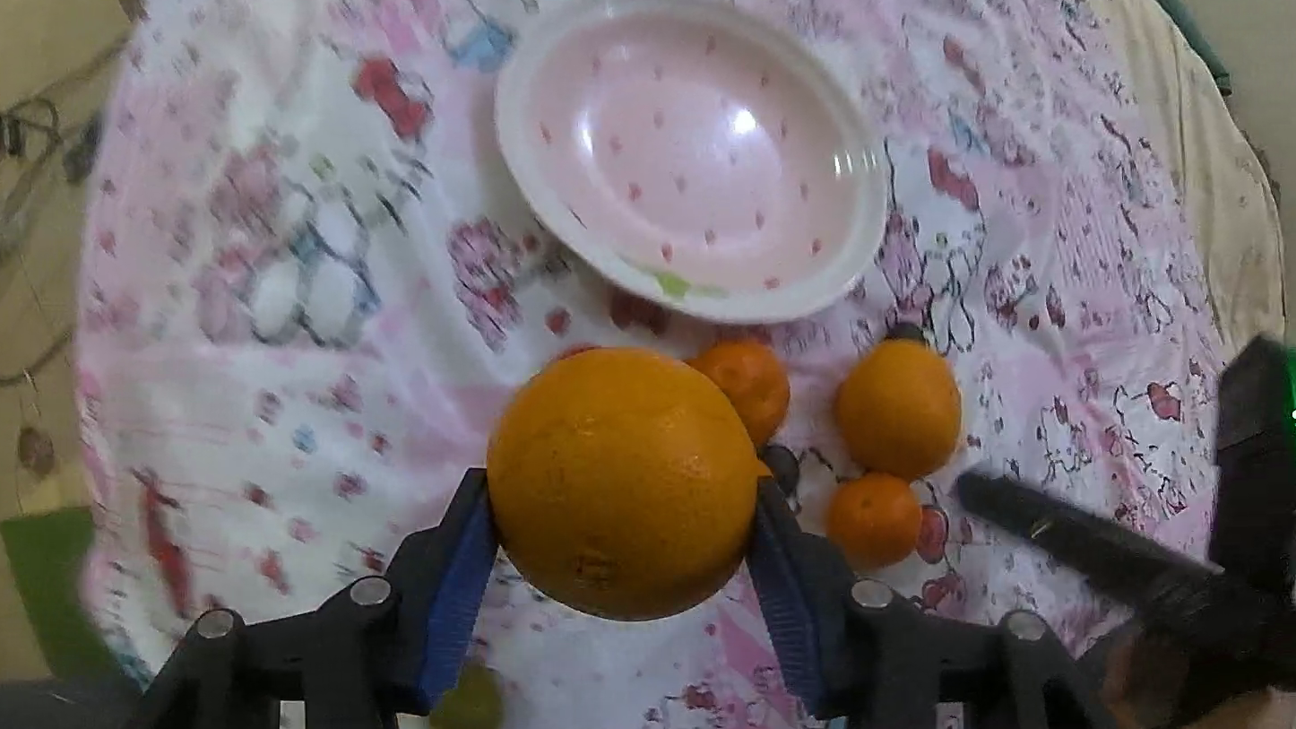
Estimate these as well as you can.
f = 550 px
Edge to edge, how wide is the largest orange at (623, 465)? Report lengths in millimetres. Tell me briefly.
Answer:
It's about 53 millimeters across.
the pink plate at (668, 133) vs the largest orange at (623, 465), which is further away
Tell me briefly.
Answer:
That would be the pink plate.
